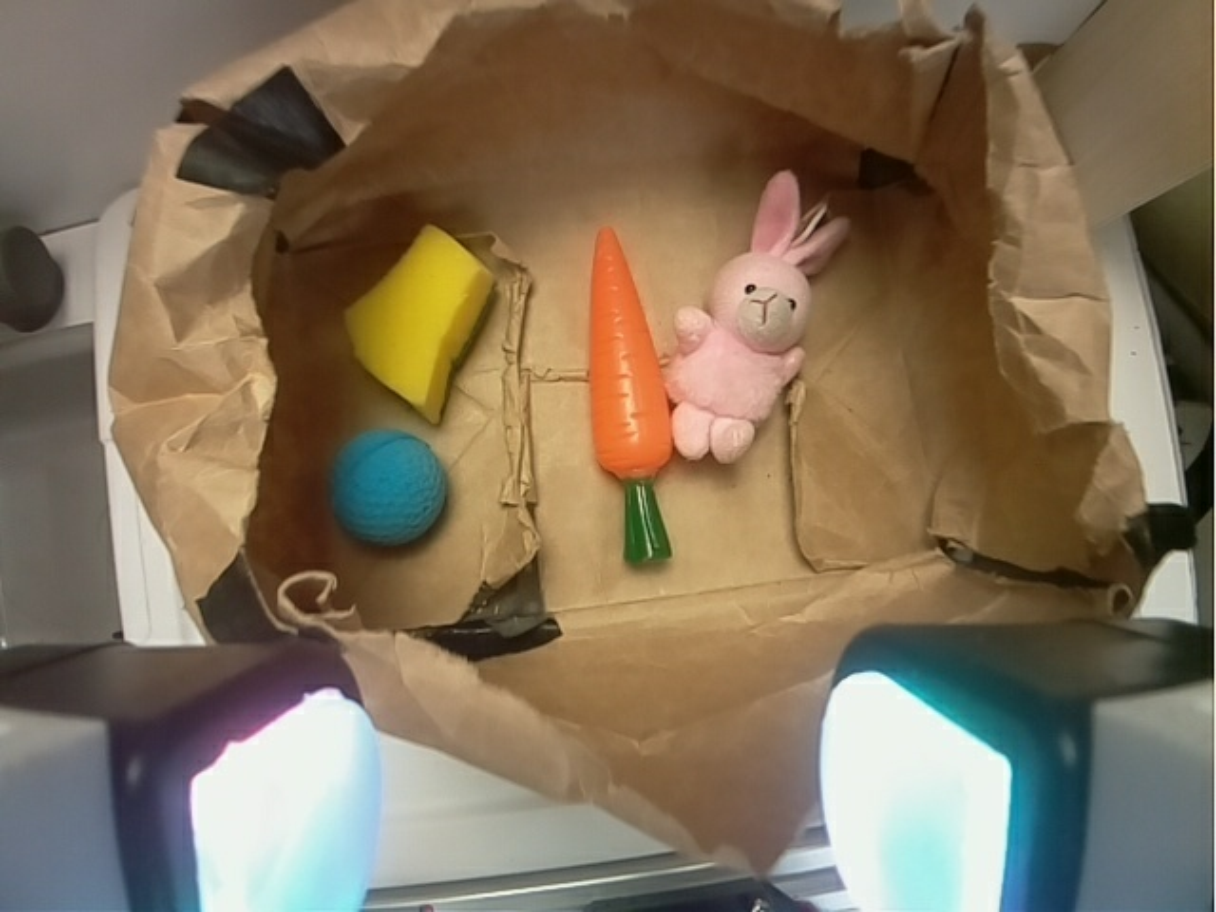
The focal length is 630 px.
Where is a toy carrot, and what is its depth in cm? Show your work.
Pixel: (627, 373)
Edge pixels: (617, 235), (643, 565)
Apparent size = √((643 - 617)² + (565 - 235)²) = 331 px
Actual size ≈ 12.6 cm
Distance = focal length × actual size / apparent size = 630 × 12.6 / 331 = 24.0 cm
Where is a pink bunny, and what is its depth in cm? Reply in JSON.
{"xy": [747, 337], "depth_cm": 21.6}
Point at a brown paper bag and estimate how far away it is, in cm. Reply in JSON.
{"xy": [171, 287], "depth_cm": 14.1}
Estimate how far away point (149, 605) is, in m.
0.237
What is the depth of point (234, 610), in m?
0.124
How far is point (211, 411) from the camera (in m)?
0.144
